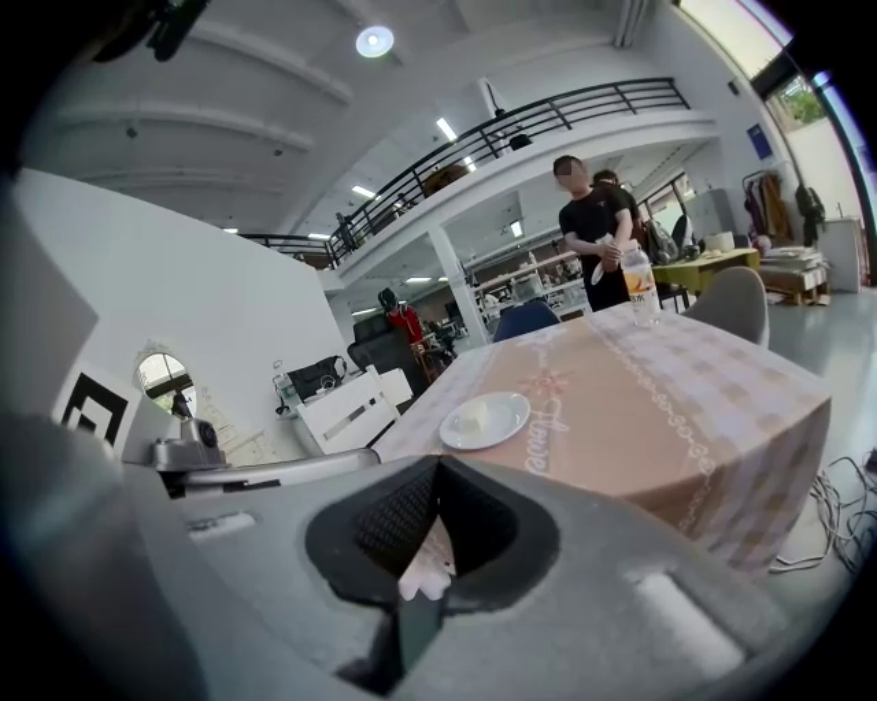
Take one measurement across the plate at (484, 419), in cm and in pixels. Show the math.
True size ≈ 14.7 cm
Opposite edges: (443, 442), (527, 400)
Size in pixels = √((527 − 443)² + (442 − 400)²) = 94 px
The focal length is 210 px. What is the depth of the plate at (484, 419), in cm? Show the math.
Distance from the camera = focal length × true size / size in pixels = 210 × 14.7 / 94 = 32.8 cm
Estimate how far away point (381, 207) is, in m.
3.380
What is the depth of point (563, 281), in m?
2.809
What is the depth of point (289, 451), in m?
1.178
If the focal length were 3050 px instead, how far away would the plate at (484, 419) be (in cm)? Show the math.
Distance from the camera = focal length × true size / size in pixels = 3050 × 14.7 / 94 = 477.0 cm
